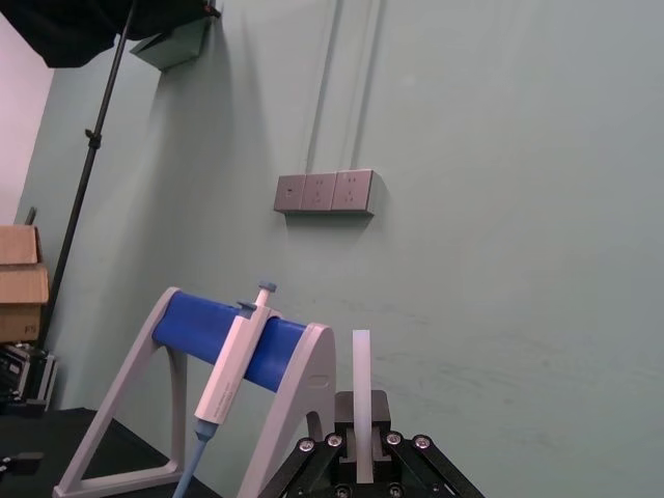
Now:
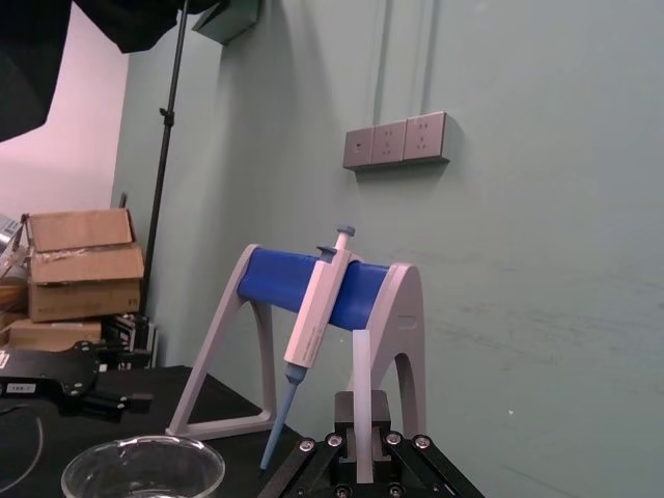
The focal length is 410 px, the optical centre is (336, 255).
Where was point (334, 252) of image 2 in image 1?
[254, 308]
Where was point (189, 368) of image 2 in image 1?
[90, 414]
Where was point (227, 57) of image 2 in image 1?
[165, 84]
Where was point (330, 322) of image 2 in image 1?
[245, 377]
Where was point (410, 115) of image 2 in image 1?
[340, 168]
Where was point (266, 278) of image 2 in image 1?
[183, 325]
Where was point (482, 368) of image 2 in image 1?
[394, 416]
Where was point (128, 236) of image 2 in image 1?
[33, 256]
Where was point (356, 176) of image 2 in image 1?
[286, 220]
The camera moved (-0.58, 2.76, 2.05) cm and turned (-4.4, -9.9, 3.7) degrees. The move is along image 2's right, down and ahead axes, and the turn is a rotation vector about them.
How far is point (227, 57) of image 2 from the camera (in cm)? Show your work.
Match in image 1: (165, 84)
Lens distortion: small
Without the rotation = (165, 84) rotated by (4.4, 9.9, -3.7) degrees = (228, 66)
Shift in y = 66 - 57 = 9 px, too small to triangulate
Depth by eye: about 153.5 cm
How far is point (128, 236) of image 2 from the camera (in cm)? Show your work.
Match in image 1: (33, 256)
Lens distortion: small
Without the rotation = (33, 256) rotated by (4.4, 9.9, -3.7) degrees = (130, 241)
Shift in y = 241 - 236 = 5 px, too small to triangulate
Depth by eye: about 177.9 cm
